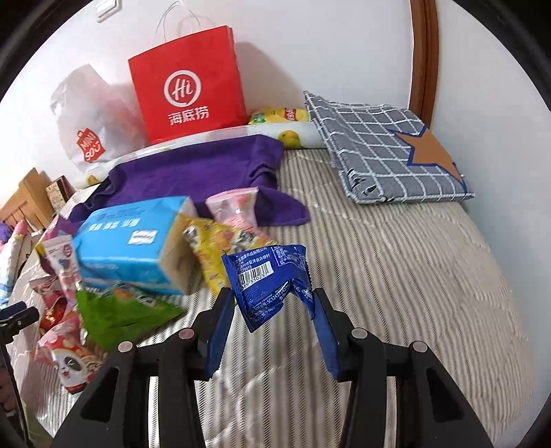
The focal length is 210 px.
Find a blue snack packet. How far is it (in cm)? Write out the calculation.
Position in the image: (262, 276)
Edges: (234, 294), (309, 279)
Size in the image = √((309 - 234)² + (294 - 279)²) = 76 px
Physical size ≈ 4.1 cm
Depth = focal length · physical size / size in the image = 210 · 4.1 / 76 = 11.3 cm
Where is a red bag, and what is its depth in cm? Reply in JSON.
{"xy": [186, 80], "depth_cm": 30.6}
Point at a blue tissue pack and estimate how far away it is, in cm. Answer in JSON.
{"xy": [134, 243], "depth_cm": 14.9}
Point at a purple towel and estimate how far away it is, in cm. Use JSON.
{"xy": [203, 170], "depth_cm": 33.7}
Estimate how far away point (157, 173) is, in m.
0.360
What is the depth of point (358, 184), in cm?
23.9
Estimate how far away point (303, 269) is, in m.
0.120
